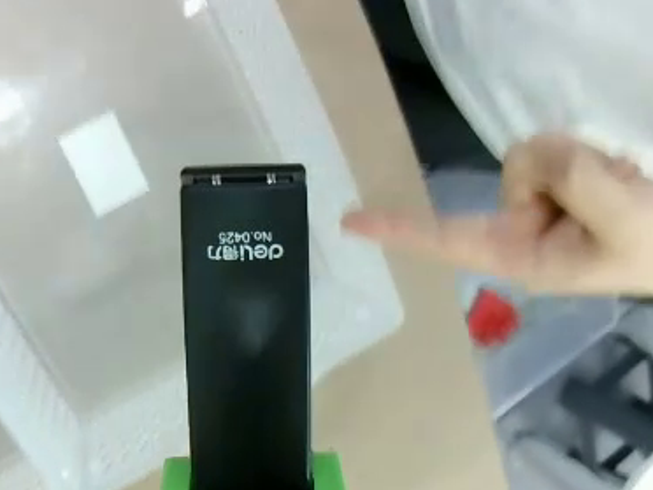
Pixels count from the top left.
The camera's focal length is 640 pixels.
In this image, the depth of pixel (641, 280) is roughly 0.248 m.
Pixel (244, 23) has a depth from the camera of 0.328 m.
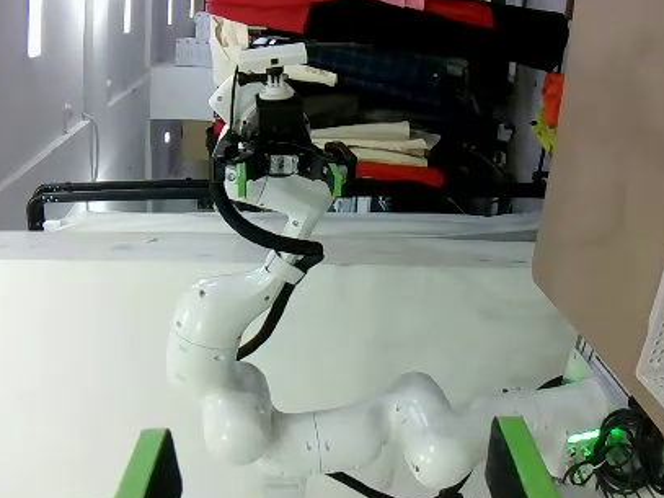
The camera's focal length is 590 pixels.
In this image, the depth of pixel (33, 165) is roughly 2.869 m.
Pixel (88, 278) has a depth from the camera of 1.870 m.
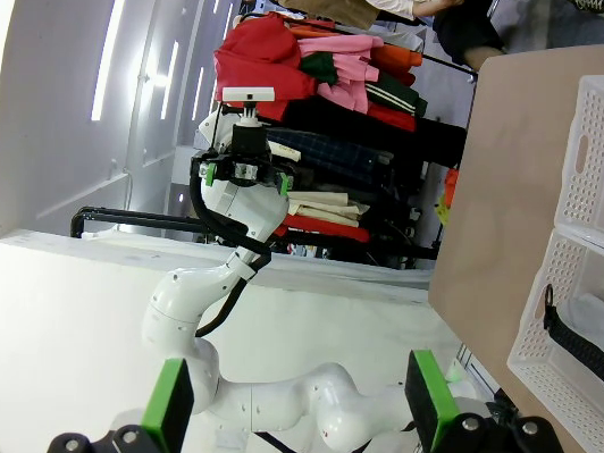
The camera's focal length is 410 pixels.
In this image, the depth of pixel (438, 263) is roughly 0.931 m.
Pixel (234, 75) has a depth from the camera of 1.692 m.
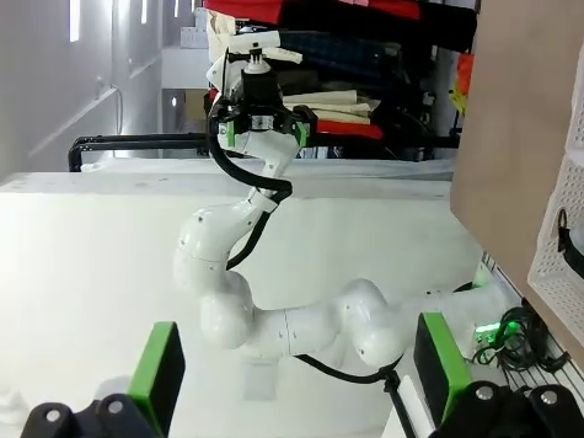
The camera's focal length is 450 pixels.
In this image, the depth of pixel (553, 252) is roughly 0.591 m.
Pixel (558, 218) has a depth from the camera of 0.514 m.
